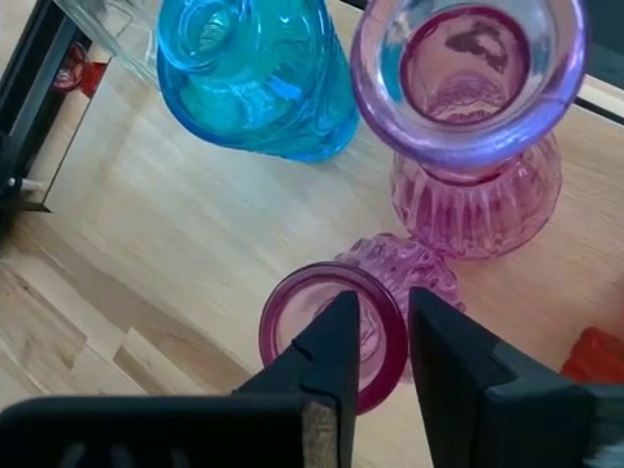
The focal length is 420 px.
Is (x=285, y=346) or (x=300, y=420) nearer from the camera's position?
(x=300, y=420)

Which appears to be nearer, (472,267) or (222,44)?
(222,44)

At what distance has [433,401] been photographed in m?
0.08

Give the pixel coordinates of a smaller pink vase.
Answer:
(395, 269)

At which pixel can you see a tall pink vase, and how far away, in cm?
(472, 195), 12.9 cm

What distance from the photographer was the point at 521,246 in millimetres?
182

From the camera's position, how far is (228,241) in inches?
9.52

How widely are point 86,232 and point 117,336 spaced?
21.4 centimetres

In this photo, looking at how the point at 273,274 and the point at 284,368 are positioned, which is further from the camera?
the point at 273,274

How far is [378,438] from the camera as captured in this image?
0.21 m

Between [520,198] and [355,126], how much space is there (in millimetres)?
98

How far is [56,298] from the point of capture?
0.49m

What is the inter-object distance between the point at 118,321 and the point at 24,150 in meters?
0.23

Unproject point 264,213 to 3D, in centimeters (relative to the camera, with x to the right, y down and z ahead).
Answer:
(-2.5, -1.1, 23.4)

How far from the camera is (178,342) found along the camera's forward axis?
0.43 meters

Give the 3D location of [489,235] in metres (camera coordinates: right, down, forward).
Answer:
(0.064, 0.001, 0.148)

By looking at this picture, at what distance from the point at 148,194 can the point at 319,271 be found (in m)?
0.19

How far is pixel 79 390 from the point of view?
0.47 meters

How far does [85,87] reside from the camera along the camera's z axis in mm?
372
